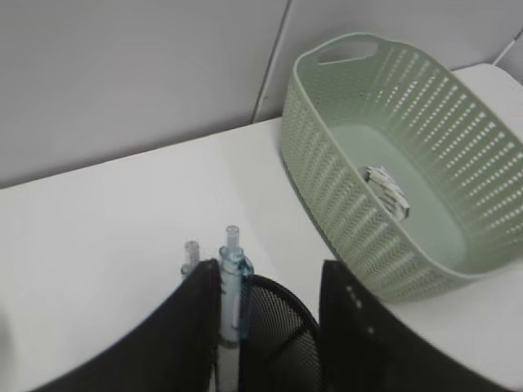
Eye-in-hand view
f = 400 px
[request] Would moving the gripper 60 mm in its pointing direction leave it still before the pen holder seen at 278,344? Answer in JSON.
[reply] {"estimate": false}
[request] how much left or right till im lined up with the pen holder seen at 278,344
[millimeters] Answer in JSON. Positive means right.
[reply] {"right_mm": 5}
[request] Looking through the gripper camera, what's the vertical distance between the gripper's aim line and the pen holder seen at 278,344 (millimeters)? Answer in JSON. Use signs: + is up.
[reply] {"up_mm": -66}
